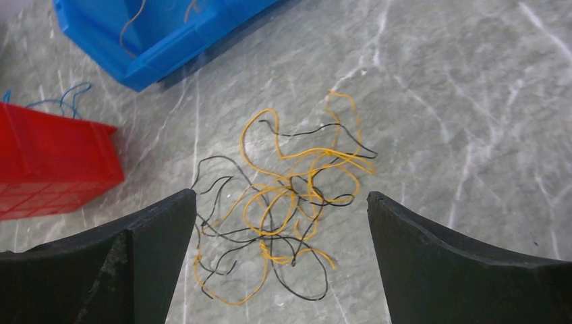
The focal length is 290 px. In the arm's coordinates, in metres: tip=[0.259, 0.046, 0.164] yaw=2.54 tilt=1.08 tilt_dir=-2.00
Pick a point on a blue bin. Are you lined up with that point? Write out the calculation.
Blue bin: at (165, 40)
Going straight down, the gripper lands at: (334, 206)
Error right in the image: about -0.172 m
Error up in the image: about 0.180 m
Image right, in the arm's axes = (cos(yaw), sin(yaw)) = (cos(2.54), sin(2.54)) = (-0.824, 0.566)
Image up, in the arm's axes = (-sin(yaw), cos(yaw)) = (-0.566, -0.824)
Move = error right * image right + error up * image up = -0.172 * (-0.824, 0.566) + 0.180 * (-0.566, -0.824) = (0.040, -0.246) m
New position = tip + move = (0.259, 0.046) + (0.040, -0.246) = (0.299, -0.200) m
Distance to move = sqrt(0.040^2 + (-0.246)^2) = 0.249 m
Lined up (within 0.02 m)? 0.249 >= 0.02, so no
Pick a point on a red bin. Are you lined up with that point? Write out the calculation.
Red bin: at (60, 167)
Going straight down, the gripper lands at: (334, 206)
Error right in the image: about -0.264 m
Error up in the image: about 0.038 m
Image right, in the arm's axes = (cos(yaw), sin(yaw)) = (cos(2.54), sin(2.54)) = (-0.824, 0.566)
Image up, in the arm's axes = (-sin(yaw), cos(yaw)) = (-0.566, -0.824)
Move = error right * image right + error up * image up = -0.264 * (-0.824, 0.566) + 0.038 * (-0.566, -0.824) = (0.196, -0.181) m
New position = tip + move = (0.259, 0.046) + (0.196, -0.181) = (0.455, -0.135) m
Distance to move = sqrt(0.196^2 + (-0.181)^2) = 0.267 m
Lined up (within 0.02 m)? 0.267 >= 0.02, so no
